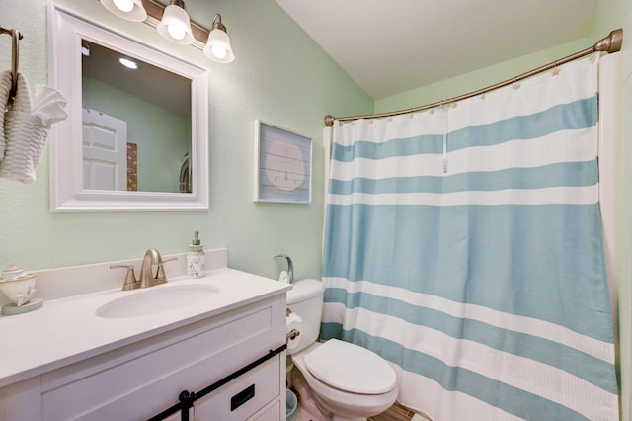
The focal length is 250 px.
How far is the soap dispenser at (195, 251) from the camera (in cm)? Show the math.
Edges: (196, 230), (195, 277)
Physical size ≈ 19.9 cm
Apparent size = √((196 - 195)² + (277 - 230)²) = 47 px
Distance from the camera = focal length · physical size / apparent size = 250 · 19.9 / 47 = 105.9 cm
